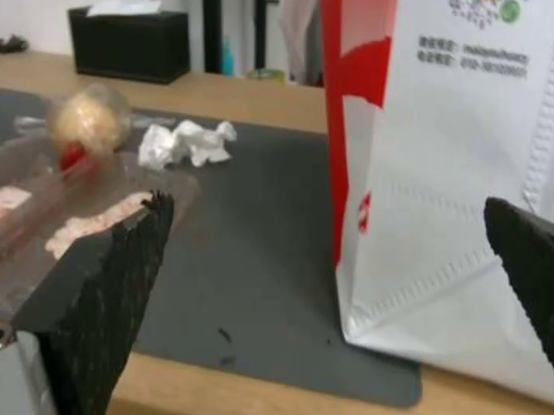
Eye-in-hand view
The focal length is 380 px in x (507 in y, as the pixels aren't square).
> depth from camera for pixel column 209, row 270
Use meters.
0.336m
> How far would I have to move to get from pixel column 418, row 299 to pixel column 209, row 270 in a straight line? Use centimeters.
17.9cm
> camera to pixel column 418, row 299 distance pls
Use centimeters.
24.0cm
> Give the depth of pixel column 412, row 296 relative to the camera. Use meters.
0.242m
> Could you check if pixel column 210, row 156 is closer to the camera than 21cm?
No
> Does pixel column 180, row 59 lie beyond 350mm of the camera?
Yes
